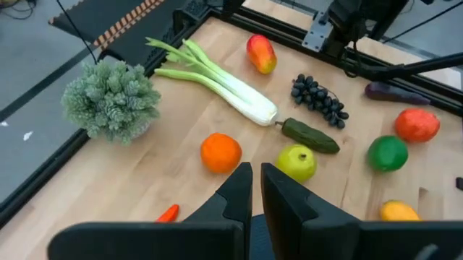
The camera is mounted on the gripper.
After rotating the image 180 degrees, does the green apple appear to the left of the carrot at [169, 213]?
yes

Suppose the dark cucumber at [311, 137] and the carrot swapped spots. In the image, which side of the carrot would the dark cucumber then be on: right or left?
left

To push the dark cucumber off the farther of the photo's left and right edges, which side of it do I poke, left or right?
right

